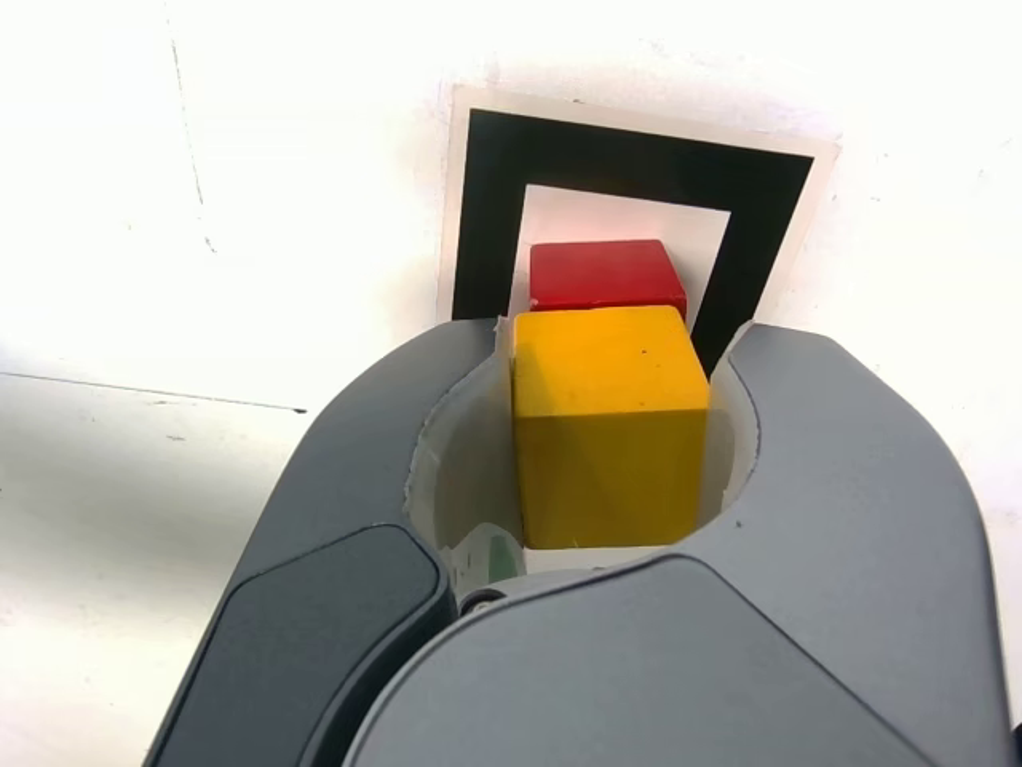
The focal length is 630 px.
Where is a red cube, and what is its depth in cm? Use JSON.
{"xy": [572, 275], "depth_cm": 17.3}
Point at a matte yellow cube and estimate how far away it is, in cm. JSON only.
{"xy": [612, 392], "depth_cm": 12.4}
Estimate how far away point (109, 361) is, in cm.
21.9
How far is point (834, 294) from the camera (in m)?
0.198
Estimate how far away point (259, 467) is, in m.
0.244
